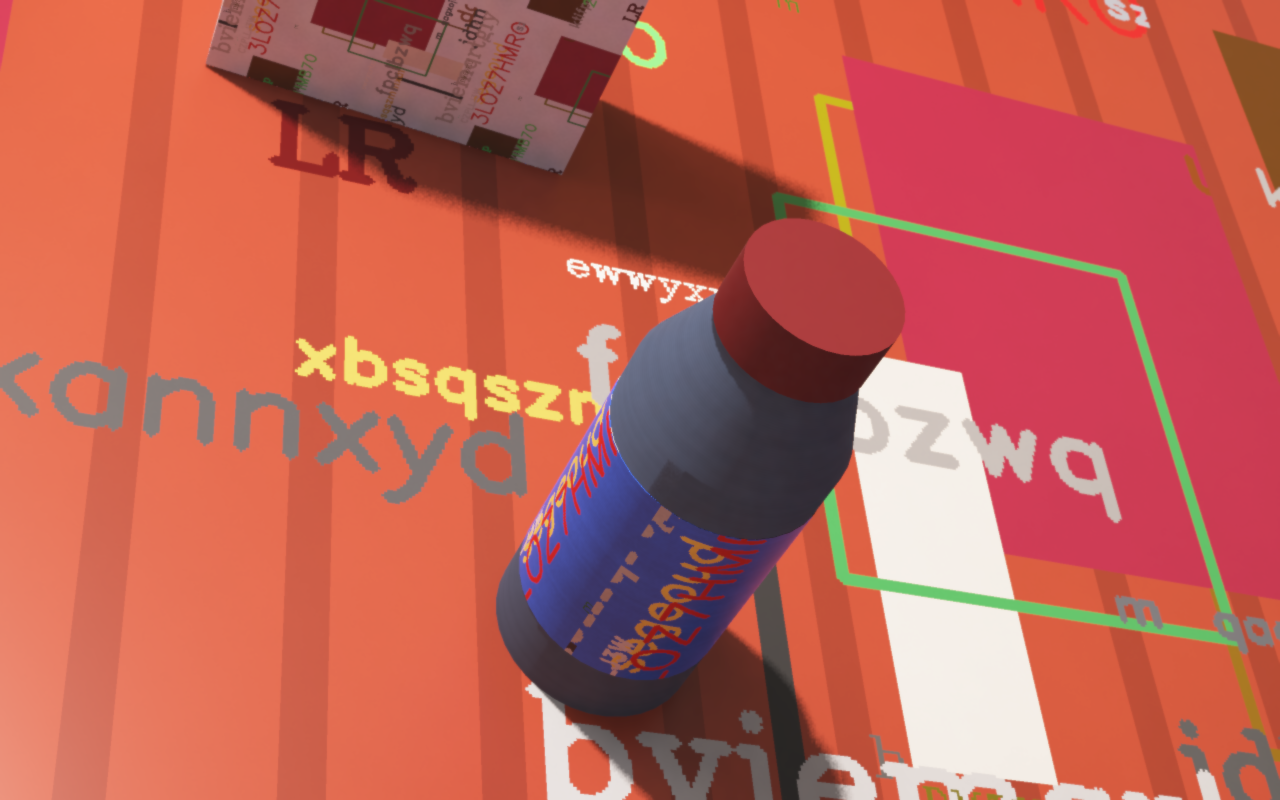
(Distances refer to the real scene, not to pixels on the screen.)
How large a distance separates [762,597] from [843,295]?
116 millimetres

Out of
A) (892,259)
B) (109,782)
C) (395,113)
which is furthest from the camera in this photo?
(892,259)

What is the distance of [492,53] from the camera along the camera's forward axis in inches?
18.08

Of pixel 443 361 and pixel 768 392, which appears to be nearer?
pixel 768 392

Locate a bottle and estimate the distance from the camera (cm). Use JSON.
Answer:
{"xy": [699, 471], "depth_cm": 33.8}

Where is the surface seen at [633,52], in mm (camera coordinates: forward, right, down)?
(530, -2, -94)

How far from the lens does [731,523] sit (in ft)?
1.131

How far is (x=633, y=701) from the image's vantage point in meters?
0.391

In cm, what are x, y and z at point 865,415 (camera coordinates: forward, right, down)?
(47.7, 5.5, 0.4)

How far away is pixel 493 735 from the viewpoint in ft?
1.253

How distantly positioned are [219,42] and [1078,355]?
235 millimetres

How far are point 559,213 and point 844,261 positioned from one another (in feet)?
0.511

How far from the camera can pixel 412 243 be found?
45.5 cm

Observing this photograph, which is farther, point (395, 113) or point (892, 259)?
point (892, 259)

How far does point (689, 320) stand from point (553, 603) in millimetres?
68

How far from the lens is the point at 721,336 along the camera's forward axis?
0.331m

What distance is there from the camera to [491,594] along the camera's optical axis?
40.2 centimetres

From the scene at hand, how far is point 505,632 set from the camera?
1.296 feet
